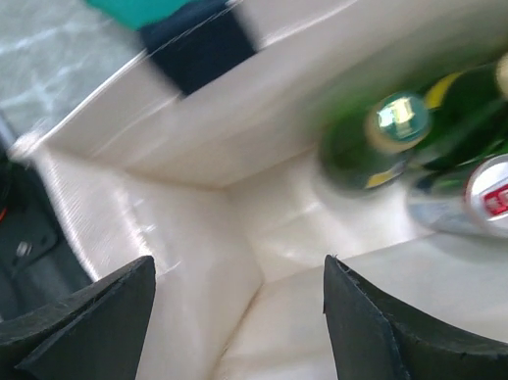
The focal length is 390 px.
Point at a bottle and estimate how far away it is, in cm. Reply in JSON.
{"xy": [396, 125], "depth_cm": 18.8}
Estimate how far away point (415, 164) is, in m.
0.330
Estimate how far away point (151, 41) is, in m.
0.131
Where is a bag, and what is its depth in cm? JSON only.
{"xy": [241, 207], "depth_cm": 38.3}
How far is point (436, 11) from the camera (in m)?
0.202
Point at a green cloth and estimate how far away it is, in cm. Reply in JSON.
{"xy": [137, 6], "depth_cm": 34.1}
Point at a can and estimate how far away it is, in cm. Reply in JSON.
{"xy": [501, 195], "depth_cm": 23.4}
